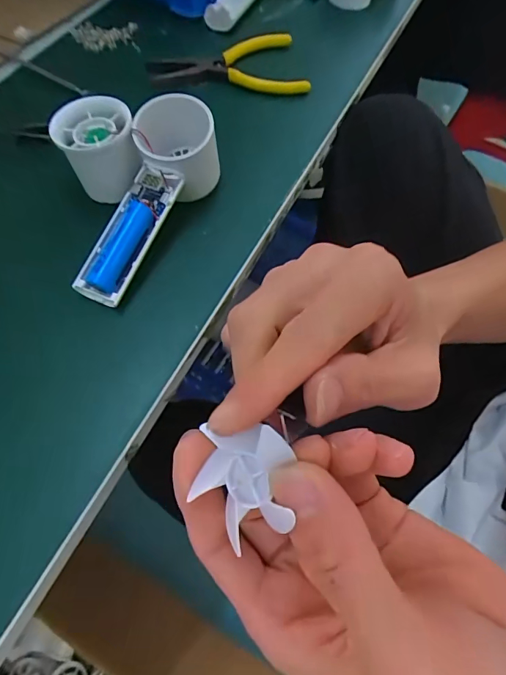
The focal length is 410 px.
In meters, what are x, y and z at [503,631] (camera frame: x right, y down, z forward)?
(0.082, 0.096, 0.135)

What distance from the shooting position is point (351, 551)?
0.12m

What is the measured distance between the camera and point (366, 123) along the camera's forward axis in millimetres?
402

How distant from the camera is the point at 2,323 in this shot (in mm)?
466

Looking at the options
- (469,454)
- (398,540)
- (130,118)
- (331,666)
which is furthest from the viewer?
(469,454)

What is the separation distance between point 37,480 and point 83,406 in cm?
10.3

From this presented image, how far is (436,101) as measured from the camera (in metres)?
1.31

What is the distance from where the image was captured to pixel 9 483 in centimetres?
49.6

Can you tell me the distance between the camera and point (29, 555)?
1.609 ft

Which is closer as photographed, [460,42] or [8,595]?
[8,595]

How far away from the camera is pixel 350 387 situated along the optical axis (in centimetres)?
14.7

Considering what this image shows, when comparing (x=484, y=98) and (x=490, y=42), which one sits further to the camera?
(x=490, y=42)

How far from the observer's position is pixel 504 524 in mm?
320

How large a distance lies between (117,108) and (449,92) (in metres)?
1.36

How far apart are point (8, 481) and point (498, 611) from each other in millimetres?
524

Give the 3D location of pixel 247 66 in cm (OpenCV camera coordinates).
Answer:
(-0.6, -28.2, 42.9)

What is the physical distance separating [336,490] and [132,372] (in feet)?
1.48

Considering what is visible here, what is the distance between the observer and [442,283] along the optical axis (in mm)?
243

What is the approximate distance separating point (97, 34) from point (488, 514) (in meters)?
0.56

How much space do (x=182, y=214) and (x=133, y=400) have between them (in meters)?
0.31

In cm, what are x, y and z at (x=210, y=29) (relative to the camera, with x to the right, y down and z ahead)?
(-4.6, -32.9, 44.1)

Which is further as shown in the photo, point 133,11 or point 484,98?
point 484,98

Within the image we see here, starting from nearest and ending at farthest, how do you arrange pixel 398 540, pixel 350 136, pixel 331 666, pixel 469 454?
pixel 331 666 → pixel 398 540 → pixel 469 454 → pixel 350 136
